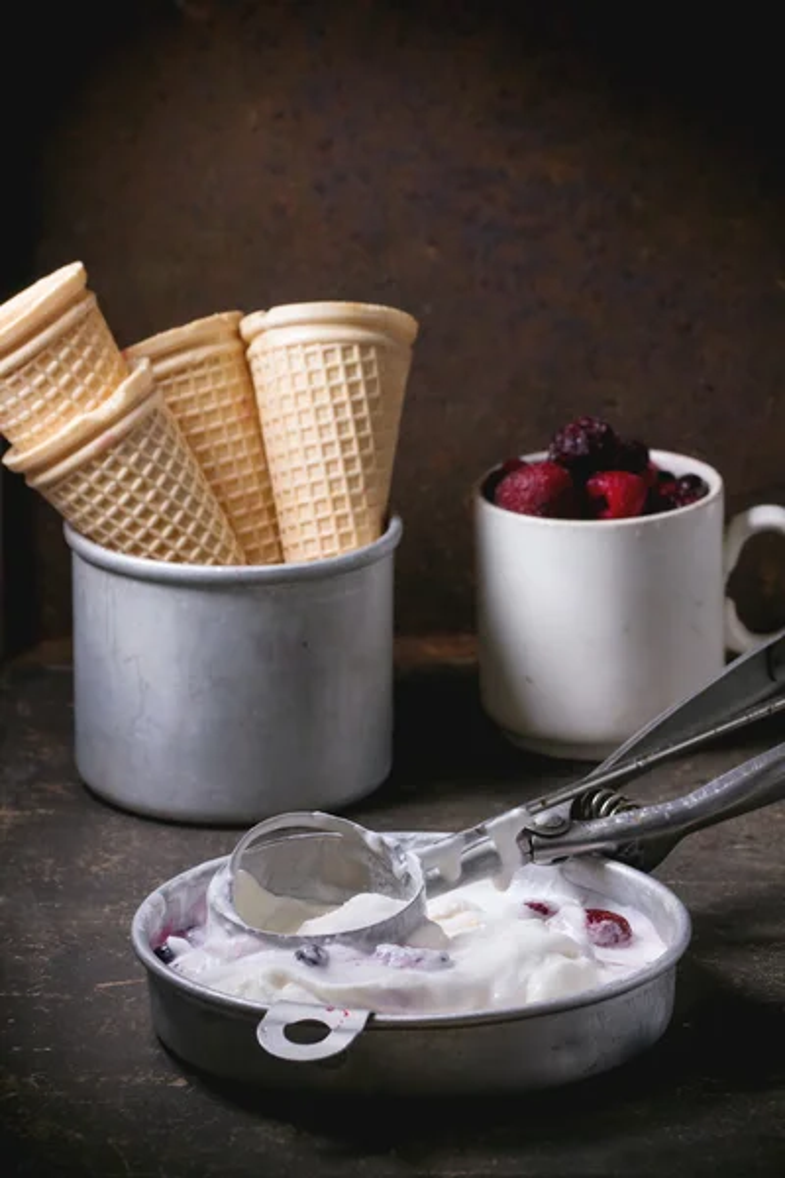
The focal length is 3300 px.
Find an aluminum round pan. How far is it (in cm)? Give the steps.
Pixel: (418, 1037)
Edges: (156, 1017), (670, 1006)
Size in pixels = sqrt((670 - 156)^2 + (1017 - 1006)^2) = 514 px
Physical size: about 12.3 cm
Distance from the camera = focal length * physical size / size in pixels = 3300 * 12.3 / 514 = 79.0 cm
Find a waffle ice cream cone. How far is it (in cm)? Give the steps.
Pixel: (330, 417)
Edges: (328, 556), (332, 303)
Size in pixels = sqrt((332 - 328)^2 + (556 - 303)^2) = 253 px
Physical size: about 7.5 cm
Distance from the camera = focal length * physical size / size in pixels = 3300 * 7.5 / 253 = 97.8 cm
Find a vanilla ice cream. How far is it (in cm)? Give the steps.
Pixel: (436, 955)
Edges: (161, 959), (656, 935)
Size in pixels = sqrt((656 - 161)^2 + (959 - 935)^2) = 496 px
Physical size: about 12.3 cm
Distance from the camera = focal length * physical size / size in pixels = 3300 * 12.3 / 496 = 81.8 cm
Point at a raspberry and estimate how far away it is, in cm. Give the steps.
Pixel: (538, 491)
Edges: (497, 487), (574, 493)
Size in pixels = sqrt((574 - 497)^2 + (493 - 487)^2) = 77 px
Physical size: about 2.4 cm
Distance from the camera = focal length * physical size / size in pixels = 3300 * 2.4 / 77 = 102.9 cm
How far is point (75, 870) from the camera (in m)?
0.94
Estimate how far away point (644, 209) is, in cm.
110.0
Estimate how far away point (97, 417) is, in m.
0.95
